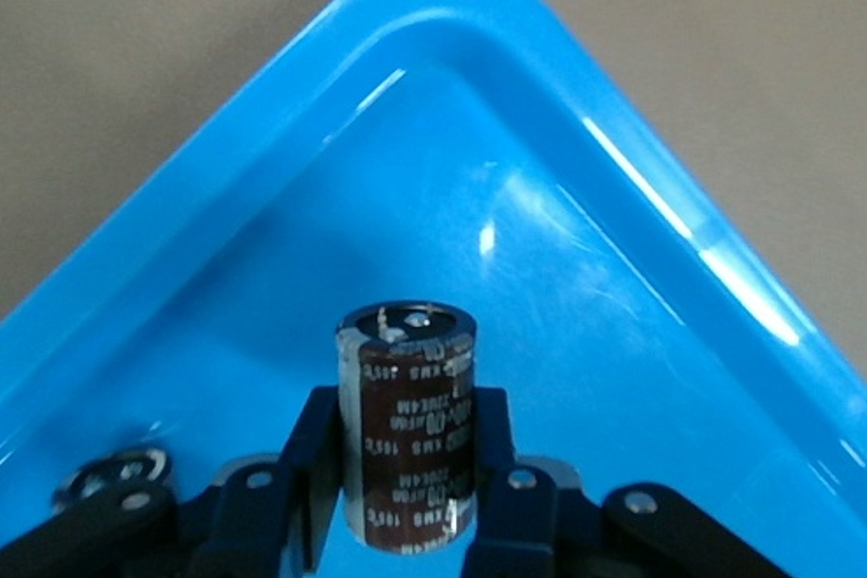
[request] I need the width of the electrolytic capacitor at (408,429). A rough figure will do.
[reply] 27 millimetres.
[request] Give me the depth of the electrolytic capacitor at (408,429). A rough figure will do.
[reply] 135 millimetres.
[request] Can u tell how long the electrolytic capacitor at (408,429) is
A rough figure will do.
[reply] 52 millimetres.
